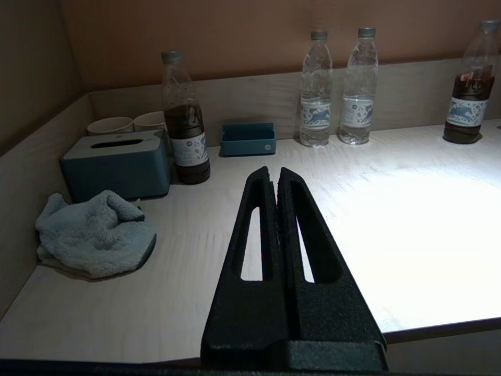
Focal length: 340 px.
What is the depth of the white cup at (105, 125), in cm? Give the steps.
Actual size ≈ 8.6 cm
Opposite edges: (86, 128), (132, 123)
Apparent size = √((132 − 86)² + (128 − 123)²) = 46 px
Distance = focal length × actual size / apparent size = 340 × 8.6 / 46 = 63.6 cm
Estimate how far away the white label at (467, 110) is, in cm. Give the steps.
Actual size ≈ 5.1 cm
Opposite edges: (466, 126), (468, 100)
Apparent size = √((468 − 466)² + (126 − 100)²) = 26 px
Distance = focal length × actual size / apparent size = 340 × 5.1 / 26 = 66.7 cm
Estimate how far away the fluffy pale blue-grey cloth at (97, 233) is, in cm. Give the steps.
Actual size ≈ 15.0 cm
Opposite edges: (40, 237), (155, 231)
Apparent size = √((155 − 40)² + (237 − 231)²) = 115 px
Distance = focal length × actual size / apparent size = 340 × 15.0 / 115 = 44.3 cm
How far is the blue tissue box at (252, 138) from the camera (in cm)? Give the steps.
Actual size ≈ 11.8 cm
Opposite edges: (221, 140), (275, 138)
Apparent size = √((275 − 221)² + (140 − 138)²) = 54 px
Distance = focal length × actual size / apparent size = 340 × 11.8 / 54 = 74.3 cm
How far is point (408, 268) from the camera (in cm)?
40.6
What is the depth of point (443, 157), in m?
0.657
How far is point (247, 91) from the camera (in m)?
0.714
